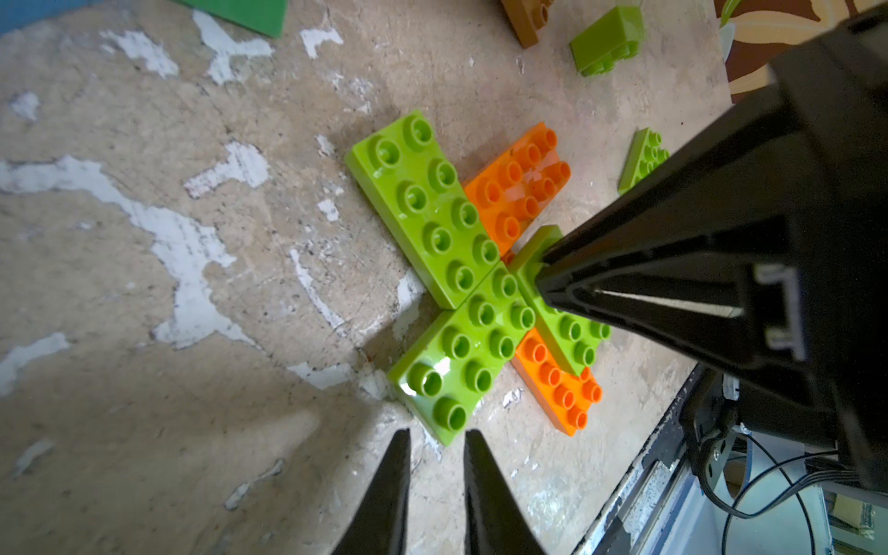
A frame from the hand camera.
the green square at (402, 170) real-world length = 6.0 centimetres
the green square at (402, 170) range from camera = 10.7 centimetres
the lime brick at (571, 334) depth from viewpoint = 14.9 centimetres
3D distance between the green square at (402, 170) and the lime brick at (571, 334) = 10.6 centimetres
